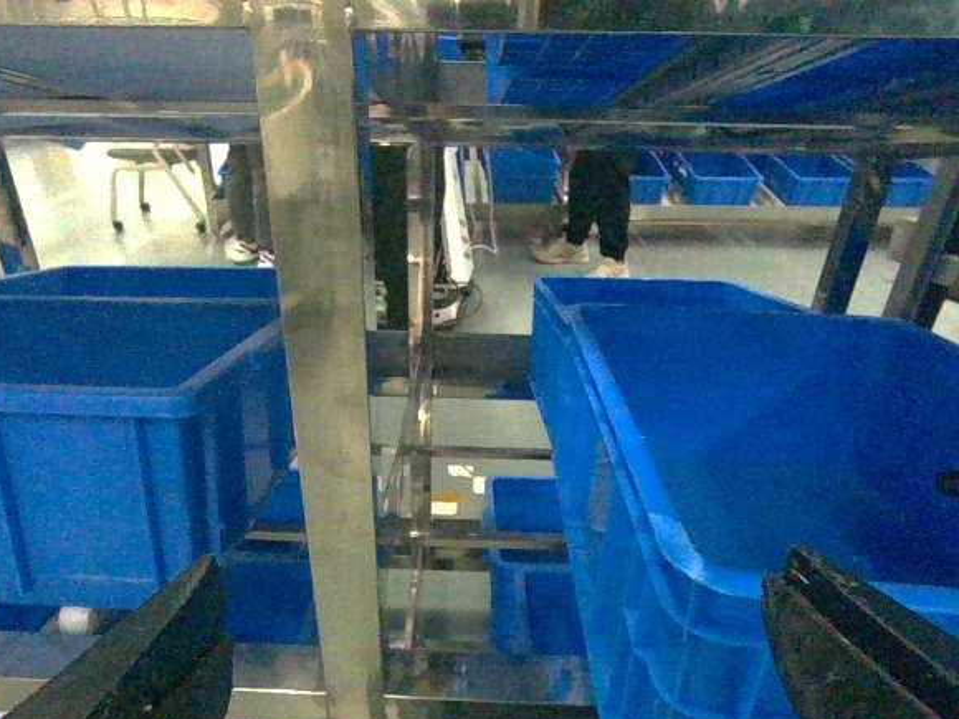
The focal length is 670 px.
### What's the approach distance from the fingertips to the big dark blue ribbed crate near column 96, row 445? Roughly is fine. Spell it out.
thirty centimetres

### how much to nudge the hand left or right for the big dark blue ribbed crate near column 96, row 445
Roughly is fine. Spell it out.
twenty-four centimetres to the left

